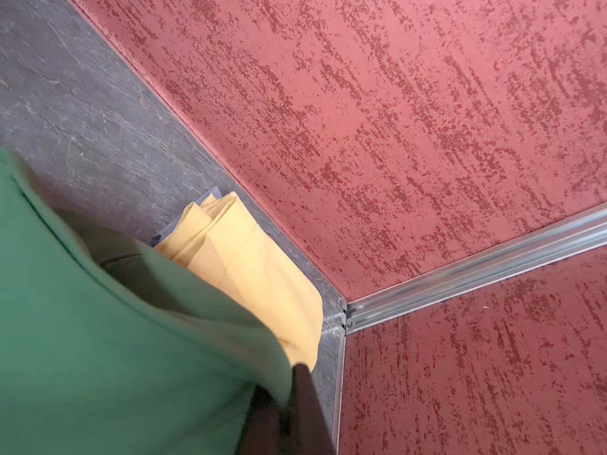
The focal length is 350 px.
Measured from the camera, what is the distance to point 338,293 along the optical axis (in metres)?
0.61

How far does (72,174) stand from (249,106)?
236mm

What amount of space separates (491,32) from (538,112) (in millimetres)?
110

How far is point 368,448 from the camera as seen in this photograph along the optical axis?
0.52 metres

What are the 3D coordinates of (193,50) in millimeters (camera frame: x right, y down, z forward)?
(-146, -219, 430)

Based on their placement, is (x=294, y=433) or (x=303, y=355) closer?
(x=294, y=433)

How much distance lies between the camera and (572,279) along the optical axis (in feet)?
1.58

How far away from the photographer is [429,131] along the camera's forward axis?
17.76 inches

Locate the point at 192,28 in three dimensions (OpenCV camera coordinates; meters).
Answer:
(-0.142, -0.237, 0.413)

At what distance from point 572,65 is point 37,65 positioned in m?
0.57

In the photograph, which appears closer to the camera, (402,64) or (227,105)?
(402,64)

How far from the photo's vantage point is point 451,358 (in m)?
0.52

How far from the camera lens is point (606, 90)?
1.298ft

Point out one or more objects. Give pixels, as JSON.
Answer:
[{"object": "lavender-grey skirt", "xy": [170, 231]}]

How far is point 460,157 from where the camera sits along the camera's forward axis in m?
0.47

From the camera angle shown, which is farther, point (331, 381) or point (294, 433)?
point (331, 381)

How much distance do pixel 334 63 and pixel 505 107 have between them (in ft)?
0.68

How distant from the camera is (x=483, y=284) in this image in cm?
55.7
